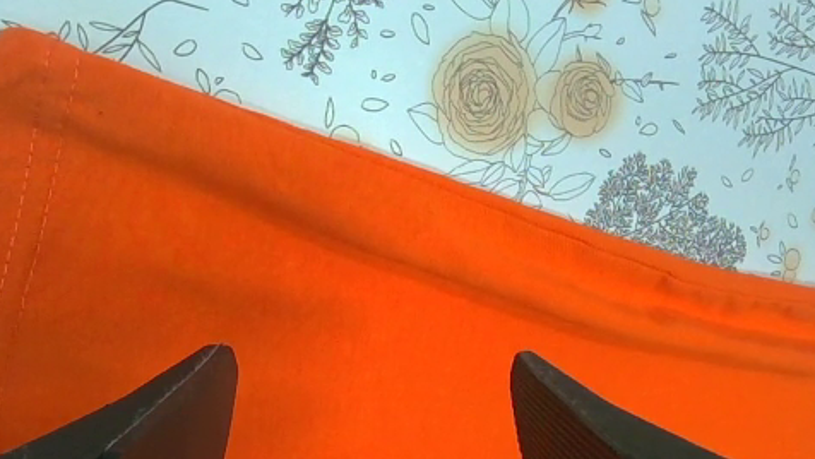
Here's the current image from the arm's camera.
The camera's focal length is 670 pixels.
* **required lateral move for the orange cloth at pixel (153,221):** left
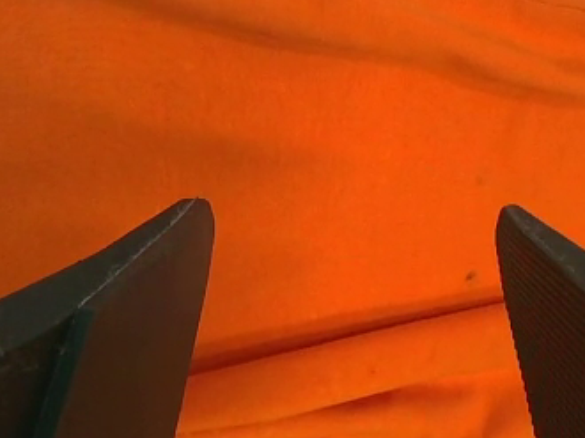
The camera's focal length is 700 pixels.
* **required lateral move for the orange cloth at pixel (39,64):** left
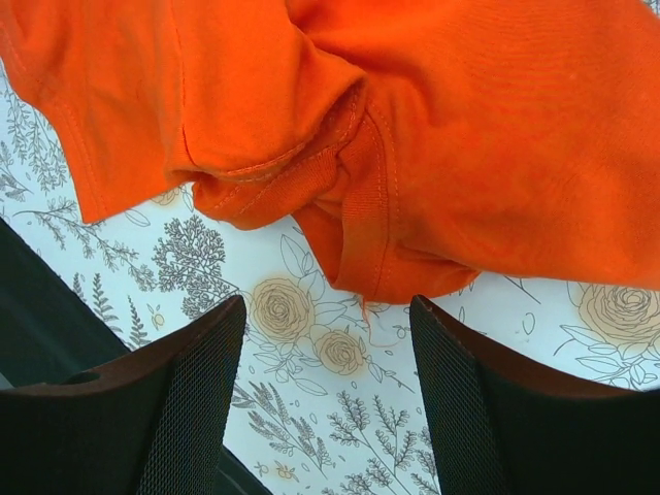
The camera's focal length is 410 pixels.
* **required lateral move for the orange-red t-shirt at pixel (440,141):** right
